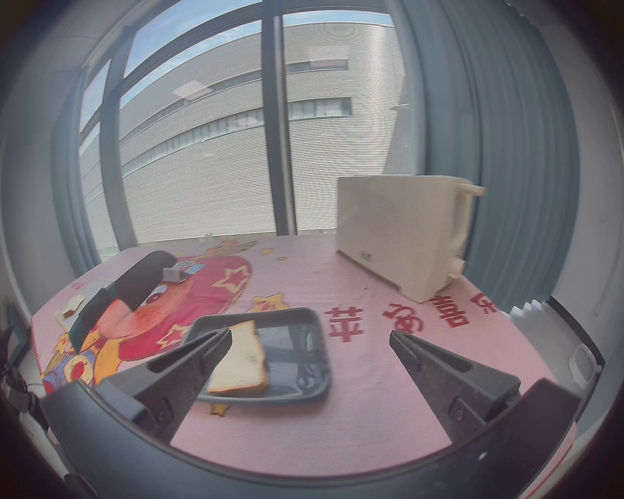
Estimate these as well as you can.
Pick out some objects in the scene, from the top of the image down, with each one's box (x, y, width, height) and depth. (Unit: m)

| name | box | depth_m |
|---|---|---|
| dark gray tray | [183, 308, 148, 97] | 0.170 |
| white bread slice | [207, 321, 61, 74] | 0.126 |

